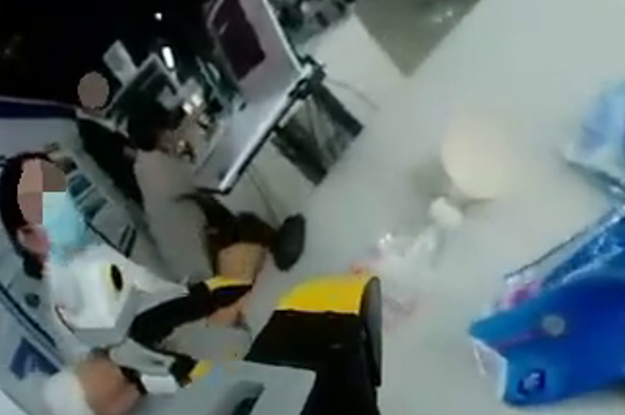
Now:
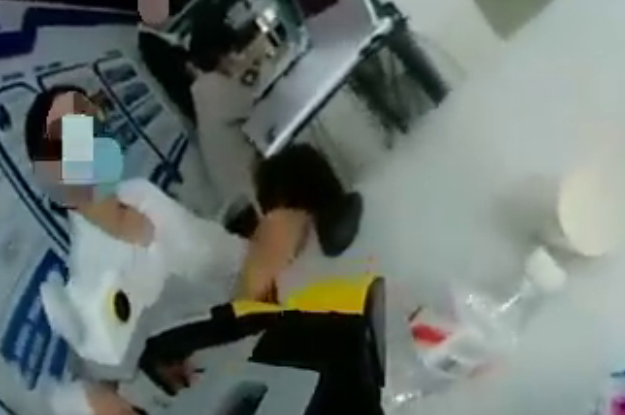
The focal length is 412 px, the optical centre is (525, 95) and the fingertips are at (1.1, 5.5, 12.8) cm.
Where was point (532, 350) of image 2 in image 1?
[447, 279]
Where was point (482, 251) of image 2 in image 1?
[399, 217]
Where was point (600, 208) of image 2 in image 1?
[481, 160]
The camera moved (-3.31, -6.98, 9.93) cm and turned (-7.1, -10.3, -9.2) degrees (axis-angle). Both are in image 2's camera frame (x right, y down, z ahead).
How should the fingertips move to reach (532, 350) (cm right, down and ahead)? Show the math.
Same point in image 1: (447, 279)
Lens distortion: too large to triangulate
Estimated depth ≈ 25.2 cm
Right of the camera ≈ 0.5 cm
Down from the camera ≈ 18.2 cm
Offset = (right, down, depth) - fingertips = (0.5, 18.2, 25.2) - (1.1, 5.5, 12.8) = (-0.6, 12.7, 12.4) cm
Between the fingers? no
